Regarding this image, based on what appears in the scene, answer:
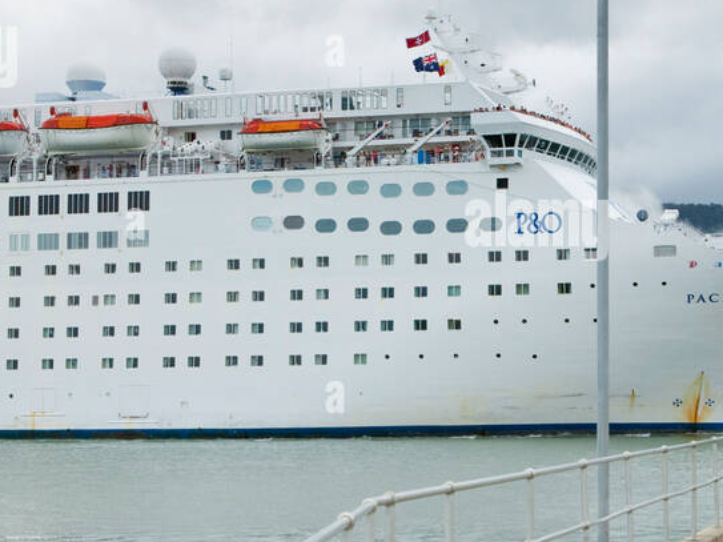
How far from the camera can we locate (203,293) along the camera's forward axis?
179ft

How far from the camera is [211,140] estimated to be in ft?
187

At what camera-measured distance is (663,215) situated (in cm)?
4898

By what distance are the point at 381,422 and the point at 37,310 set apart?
14727mm

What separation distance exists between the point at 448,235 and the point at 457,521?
24764mm

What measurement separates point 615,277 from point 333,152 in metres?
12.2

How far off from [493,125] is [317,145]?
677 cm

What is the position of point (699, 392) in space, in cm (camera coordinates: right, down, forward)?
(1146, 412, 4923)

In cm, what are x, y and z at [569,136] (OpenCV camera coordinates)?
(767, -499, 5422)

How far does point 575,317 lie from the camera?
159ft

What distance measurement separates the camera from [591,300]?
48.0m

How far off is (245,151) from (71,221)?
7.75 meters

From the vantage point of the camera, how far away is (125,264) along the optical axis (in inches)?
2198

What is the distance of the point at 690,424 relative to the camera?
1957 inches

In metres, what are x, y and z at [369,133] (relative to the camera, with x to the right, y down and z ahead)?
(0.32, -5.07, 55.00)

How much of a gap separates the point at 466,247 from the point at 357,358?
5.61 metres

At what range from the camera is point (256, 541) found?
2369cm

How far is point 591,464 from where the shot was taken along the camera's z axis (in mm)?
9895
